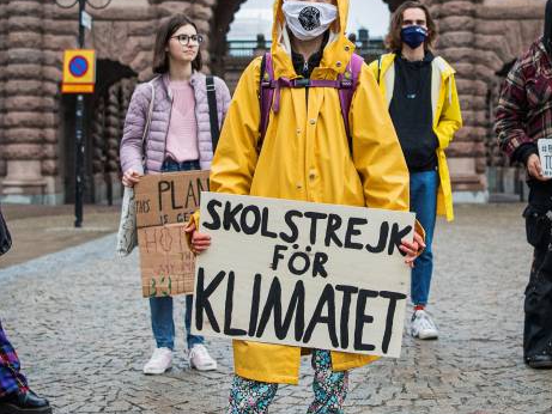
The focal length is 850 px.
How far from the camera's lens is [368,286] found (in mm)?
2804

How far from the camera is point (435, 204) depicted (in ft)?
18.6

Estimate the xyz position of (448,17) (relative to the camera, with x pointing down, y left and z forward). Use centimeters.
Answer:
(-526, -478, 2375)

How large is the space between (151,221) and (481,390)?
1.91 meters

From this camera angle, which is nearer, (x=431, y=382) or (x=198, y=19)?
(x=431, y=382)

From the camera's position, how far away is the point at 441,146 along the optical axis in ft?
18.5

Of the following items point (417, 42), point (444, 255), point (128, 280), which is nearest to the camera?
point (417, 42)

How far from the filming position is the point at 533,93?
4763 millimetres

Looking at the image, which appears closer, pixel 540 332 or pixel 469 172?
pixel 540 332

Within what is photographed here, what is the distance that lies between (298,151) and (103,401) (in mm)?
1802

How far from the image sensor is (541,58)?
4.75 meters

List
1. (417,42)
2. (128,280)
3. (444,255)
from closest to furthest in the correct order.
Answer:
1. (417,42)
2. (128,280)
3. (444,255)

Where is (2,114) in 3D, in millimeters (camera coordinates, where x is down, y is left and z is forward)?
(-2630, 7736, 23812)

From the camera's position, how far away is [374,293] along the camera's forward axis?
280cm

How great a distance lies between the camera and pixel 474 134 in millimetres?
23826

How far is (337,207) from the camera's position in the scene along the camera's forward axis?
2.78 m

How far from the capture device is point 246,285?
2.81m

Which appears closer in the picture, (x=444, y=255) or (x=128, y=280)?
(x=128, y=280)

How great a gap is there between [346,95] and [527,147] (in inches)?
81.4

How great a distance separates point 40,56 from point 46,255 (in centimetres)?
1443

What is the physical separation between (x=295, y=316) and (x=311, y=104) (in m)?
0.72

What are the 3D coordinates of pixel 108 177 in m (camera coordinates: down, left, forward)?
(-1.02, 5.81, 29.22)

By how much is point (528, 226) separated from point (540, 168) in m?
0.39
